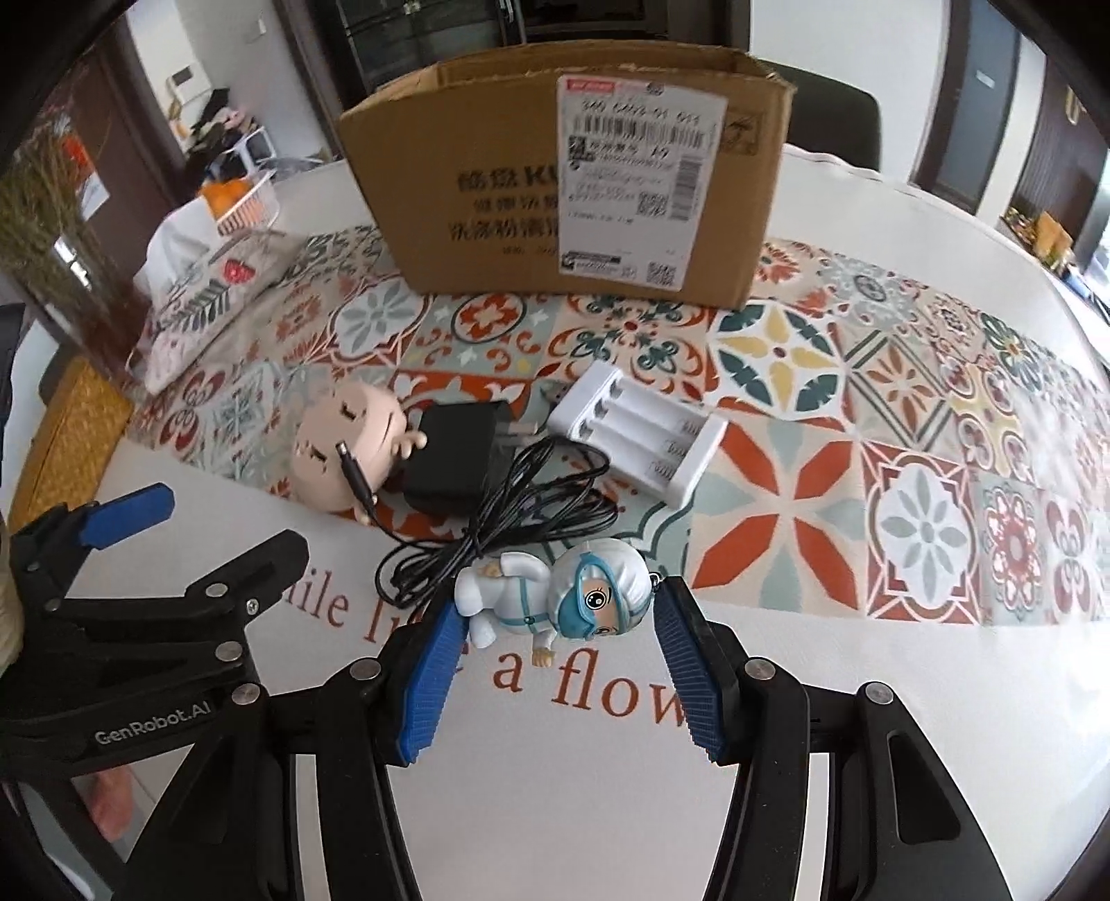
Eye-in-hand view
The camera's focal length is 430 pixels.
**Question:** Which horizontal direction does the large cardboard box at [452, 151] take toward the white battery charger in this image, right or left?
**Answer:** right

**Question:** With the white battery charger as the goal, is the required motion of the pink round toy to the left or to the right in the image?
**Answer:** right

**Question:** Relative to the white battery charger, which way is the black power adapter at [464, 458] in the photo: right or left?
**Answer:** left

**Question:** With respect to the picture, does the large cardboard box at [452, 151] head down or up to reach the white battery charger?
**Answer:** down

